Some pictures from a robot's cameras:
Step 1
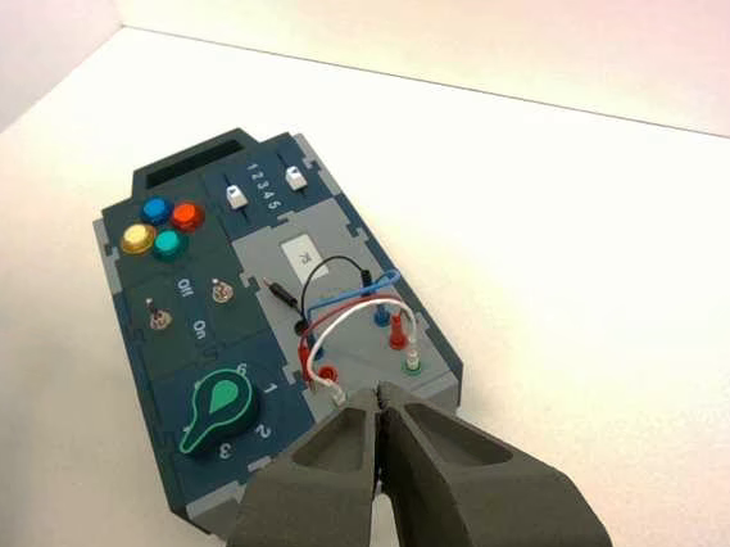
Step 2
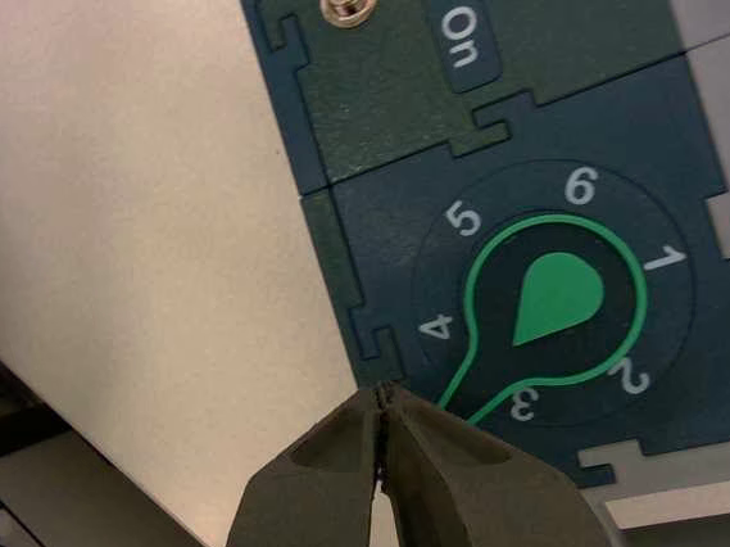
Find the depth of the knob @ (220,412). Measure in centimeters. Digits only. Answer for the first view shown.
36.5

